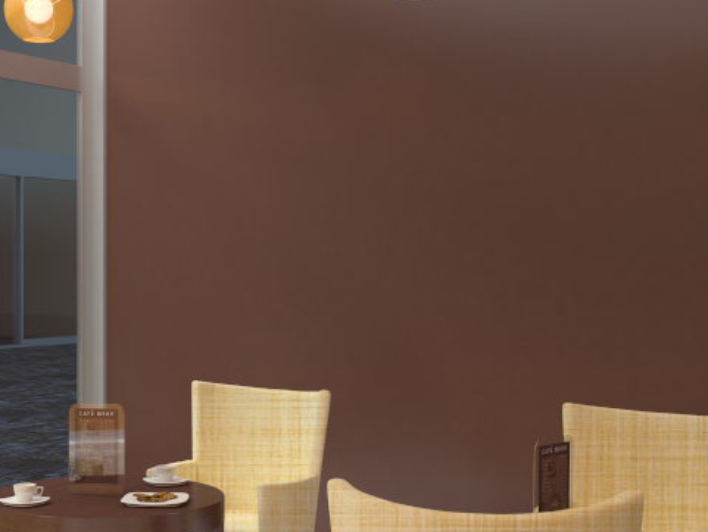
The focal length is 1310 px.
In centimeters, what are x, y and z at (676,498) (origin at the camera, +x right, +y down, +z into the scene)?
(117, 85, 484)

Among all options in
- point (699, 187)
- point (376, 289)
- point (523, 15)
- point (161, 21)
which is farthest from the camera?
point (161, 21)

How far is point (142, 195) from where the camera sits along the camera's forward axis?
7.25 metres

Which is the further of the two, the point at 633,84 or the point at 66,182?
the point at 66,182

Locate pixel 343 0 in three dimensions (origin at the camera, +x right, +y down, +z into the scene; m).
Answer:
(-0.06, -1.34, 6.63)

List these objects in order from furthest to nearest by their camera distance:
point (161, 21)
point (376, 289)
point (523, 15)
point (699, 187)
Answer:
point (161, 21) > point (376, 289) > point (523, 15) > point (699, 187)

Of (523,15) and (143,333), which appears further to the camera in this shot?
(143,333)

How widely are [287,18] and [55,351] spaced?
2.21 meters

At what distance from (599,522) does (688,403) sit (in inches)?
113

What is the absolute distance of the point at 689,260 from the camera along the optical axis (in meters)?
5.64

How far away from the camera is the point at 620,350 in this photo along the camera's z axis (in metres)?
5.83

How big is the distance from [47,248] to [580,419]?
3.37 metres

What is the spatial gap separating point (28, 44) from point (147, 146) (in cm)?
85

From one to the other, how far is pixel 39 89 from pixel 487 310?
107 inches

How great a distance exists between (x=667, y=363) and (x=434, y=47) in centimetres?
187

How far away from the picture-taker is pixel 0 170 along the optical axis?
22.1ft

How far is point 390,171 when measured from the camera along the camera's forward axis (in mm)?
6493

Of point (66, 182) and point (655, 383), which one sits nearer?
point (655, 383)

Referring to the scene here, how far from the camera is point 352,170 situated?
6.60 metres

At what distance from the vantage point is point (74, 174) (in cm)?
725

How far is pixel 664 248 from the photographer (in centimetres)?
571

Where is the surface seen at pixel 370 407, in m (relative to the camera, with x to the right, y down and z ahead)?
(0.08, 0.71, 6.55)

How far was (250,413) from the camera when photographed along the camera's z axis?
5696 mm
